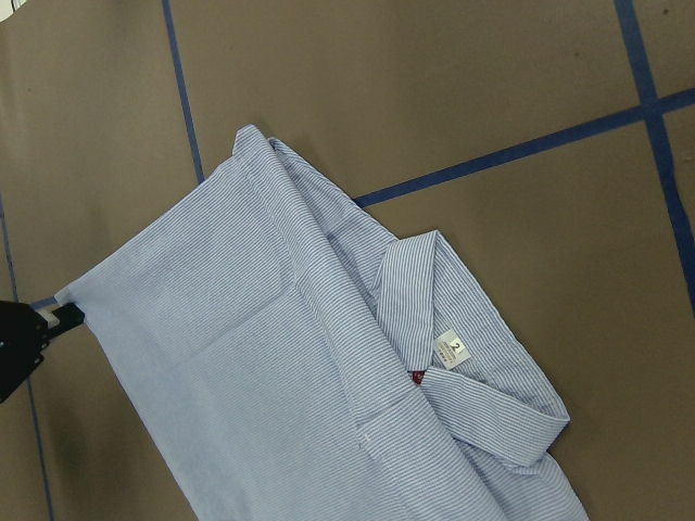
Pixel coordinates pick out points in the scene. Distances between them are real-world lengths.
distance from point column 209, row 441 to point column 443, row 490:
0.26 m
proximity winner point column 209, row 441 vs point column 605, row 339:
point column 605, row 339
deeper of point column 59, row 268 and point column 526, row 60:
point column 59, row 268
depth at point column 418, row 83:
0.40 m
